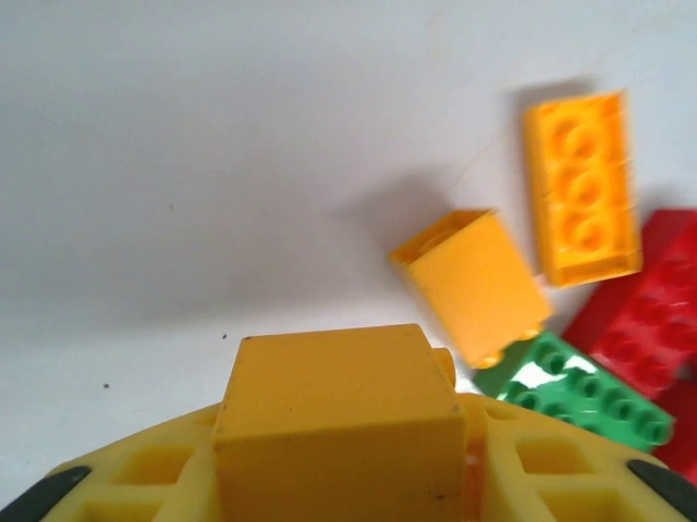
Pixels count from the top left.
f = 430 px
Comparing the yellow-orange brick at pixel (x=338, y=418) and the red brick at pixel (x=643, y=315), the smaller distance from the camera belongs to the yellow-orange brick.
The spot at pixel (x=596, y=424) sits 14.9 centimeters from the camera.
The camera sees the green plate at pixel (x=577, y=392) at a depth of 14.6 centimeters.
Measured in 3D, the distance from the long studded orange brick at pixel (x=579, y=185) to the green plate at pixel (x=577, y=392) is 7.1 centimeters.
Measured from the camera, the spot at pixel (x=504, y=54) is 15.0 centimeters away.
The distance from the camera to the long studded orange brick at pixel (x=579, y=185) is 14.7 centimeters.
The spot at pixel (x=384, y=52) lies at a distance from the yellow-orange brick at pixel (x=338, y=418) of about 12.7 centimeters.
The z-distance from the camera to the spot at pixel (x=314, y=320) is 15.4 centimeters.
